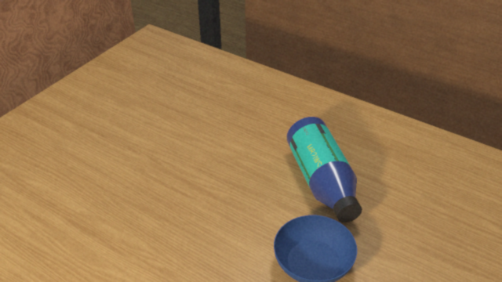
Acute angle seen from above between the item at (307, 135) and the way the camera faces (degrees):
15
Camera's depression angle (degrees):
41
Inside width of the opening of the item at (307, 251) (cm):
9
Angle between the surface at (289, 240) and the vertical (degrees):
41
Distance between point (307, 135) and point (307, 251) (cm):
15
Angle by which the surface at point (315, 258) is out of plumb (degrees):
90
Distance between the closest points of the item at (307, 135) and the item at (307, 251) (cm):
1
